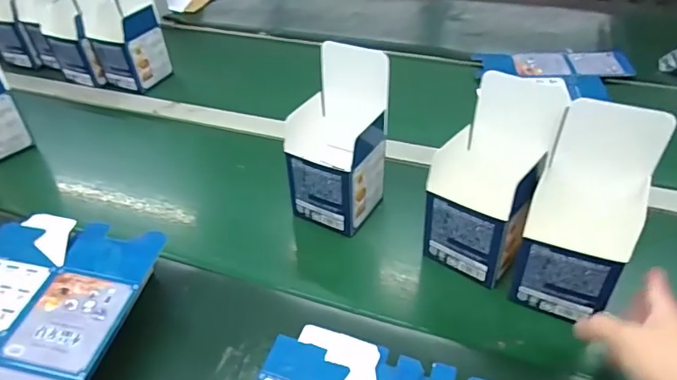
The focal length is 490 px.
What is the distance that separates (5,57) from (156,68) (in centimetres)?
29.3

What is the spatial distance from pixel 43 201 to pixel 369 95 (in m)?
0.51

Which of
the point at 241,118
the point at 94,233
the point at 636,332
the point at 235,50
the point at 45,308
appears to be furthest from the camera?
the point at 235,50

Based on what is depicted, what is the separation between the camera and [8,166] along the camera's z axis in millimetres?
689

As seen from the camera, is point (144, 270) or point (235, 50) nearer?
point (144, 270)

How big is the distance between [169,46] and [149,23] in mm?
215

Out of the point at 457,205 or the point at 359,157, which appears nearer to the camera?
the point at 457,205

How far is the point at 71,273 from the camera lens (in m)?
0.44

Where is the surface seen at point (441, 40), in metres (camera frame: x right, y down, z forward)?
(0.196, -0.284, 0.937)

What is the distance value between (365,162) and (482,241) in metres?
0.14

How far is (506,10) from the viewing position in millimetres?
978

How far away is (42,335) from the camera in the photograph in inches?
15.71

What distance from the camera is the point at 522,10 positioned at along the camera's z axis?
96.8 centimetres

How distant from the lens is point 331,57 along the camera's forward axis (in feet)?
1.72

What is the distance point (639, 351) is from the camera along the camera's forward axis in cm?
32.3

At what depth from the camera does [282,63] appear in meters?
1.08

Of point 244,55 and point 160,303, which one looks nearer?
point 160,303

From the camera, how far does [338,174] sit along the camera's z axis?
20.08 inches

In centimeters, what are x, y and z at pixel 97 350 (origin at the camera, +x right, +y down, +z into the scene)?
(-19.3, 12.9, 39.5)

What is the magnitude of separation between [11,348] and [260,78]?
79.9 cm

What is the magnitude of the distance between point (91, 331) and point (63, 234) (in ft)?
0.40

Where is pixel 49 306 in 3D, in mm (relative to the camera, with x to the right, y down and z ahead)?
(-244, 98, 418)

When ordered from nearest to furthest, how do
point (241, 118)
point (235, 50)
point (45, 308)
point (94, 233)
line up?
1. point (45, 308)
2. point (94, 233)
3. point (241, 118)
4. point (235, 50)
